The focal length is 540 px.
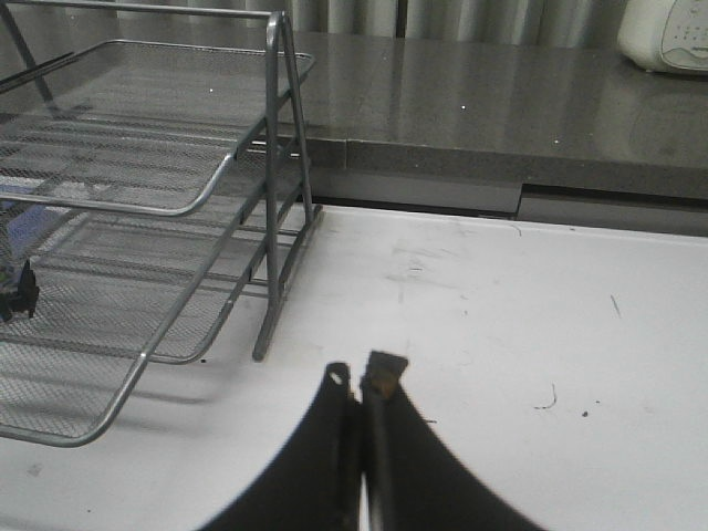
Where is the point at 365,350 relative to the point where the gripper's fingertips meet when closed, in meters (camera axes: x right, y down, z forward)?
(0.011, 0.057, 0.381)

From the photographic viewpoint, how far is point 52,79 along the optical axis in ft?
1.899

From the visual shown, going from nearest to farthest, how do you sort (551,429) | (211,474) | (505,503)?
1. (505,503)
2. (211,474)
3. (551,429)

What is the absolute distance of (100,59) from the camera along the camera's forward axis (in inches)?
24.92

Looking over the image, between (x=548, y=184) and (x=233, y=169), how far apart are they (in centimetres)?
40.2

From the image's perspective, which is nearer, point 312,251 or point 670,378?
point 670,378

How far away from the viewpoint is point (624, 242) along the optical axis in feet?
2.174

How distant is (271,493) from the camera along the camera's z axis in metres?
0.069

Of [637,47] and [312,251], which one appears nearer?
[312,251]

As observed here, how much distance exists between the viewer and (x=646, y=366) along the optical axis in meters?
0.488

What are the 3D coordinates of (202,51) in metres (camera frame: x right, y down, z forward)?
(-0.176, -0.240, 0.654)

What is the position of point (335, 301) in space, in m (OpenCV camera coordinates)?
(-0.015, 0.050, 0.556)

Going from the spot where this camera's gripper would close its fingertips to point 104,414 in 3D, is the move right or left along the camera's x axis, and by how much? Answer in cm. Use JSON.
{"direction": "left", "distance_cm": 13.8}

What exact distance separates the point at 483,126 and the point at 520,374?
36.6cm

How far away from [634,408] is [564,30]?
3.148 ft

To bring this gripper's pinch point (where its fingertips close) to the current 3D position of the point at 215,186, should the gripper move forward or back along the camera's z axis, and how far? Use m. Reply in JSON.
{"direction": "forward", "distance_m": 0.271}

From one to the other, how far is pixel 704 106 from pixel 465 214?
42.6 centimetres

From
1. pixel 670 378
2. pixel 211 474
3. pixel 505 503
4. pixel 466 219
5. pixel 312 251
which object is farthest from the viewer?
pixel 466 219

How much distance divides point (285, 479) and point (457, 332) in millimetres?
464

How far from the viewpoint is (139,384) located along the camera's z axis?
0.455 m

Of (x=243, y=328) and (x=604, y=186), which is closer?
(x=243, y=328)

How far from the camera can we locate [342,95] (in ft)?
2.676

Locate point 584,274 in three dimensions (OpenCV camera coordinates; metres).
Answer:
(0.258, 0.025, 0.605)

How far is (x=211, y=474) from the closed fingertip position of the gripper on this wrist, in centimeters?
31.5

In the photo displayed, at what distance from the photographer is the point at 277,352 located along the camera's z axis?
49.2 cm

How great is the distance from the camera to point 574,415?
17.32 inches

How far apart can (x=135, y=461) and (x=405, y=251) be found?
359mm
